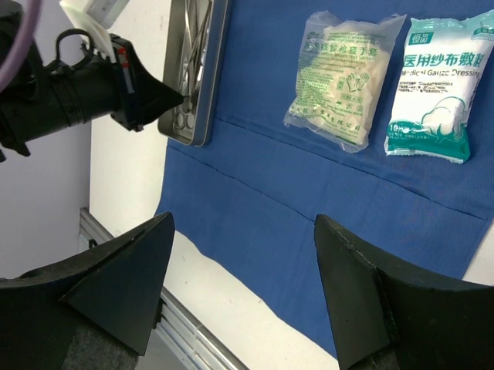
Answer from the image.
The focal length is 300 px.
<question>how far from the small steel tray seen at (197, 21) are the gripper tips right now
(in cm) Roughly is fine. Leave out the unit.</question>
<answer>36</answer>
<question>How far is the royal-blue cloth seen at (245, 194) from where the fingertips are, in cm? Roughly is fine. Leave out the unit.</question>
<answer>23</answer>
